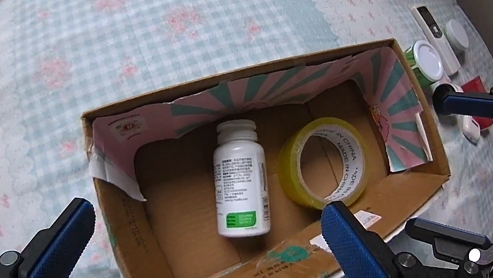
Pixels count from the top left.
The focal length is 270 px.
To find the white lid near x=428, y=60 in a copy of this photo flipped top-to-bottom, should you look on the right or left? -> right
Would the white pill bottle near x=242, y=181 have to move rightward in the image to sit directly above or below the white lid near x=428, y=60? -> yes
